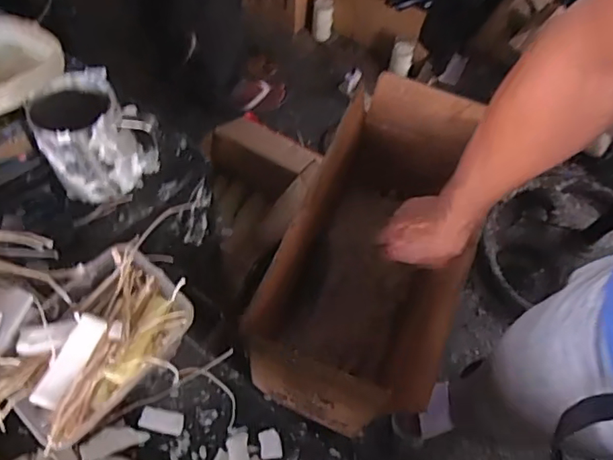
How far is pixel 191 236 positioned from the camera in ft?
1.958

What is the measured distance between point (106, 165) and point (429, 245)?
0.371 metres

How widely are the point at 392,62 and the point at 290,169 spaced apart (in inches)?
20.99

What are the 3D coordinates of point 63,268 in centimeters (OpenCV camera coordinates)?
(-24.0, 3.8, 51.3)

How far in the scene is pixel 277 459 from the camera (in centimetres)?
49.2

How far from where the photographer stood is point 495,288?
4.198ft

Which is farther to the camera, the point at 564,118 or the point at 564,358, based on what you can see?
the point at 564,358

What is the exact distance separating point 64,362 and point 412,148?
25.36 inches

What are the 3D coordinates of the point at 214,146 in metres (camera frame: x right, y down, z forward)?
(-0.228, -0.205, 1.312)

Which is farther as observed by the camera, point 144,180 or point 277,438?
point 144,180

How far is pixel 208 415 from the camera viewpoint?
1.681 ft

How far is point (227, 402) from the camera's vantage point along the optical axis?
520mm

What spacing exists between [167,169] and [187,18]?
3.522ft

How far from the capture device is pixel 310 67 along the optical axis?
5.252 feet

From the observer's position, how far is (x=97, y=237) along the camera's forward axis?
546 millimetres

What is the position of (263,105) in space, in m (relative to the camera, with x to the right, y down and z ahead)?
(-0.122, -0.350, 1.513)

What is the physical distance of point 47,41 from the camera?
0.604 m

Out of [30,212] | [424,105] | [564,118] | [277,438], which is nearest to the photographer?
[564,118]

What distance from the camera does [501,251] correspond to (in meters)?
1.315

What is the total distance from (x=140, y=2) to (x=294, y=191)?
72.7 cm

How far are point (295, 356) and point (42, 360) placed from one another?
0.891ft

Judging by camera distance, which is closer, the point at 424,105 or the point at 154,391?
the point at 154,391

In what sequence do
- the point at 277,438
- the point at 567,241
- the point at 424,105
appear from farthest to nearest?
the point at 567,241
the point at 424,105
the point at 277,438
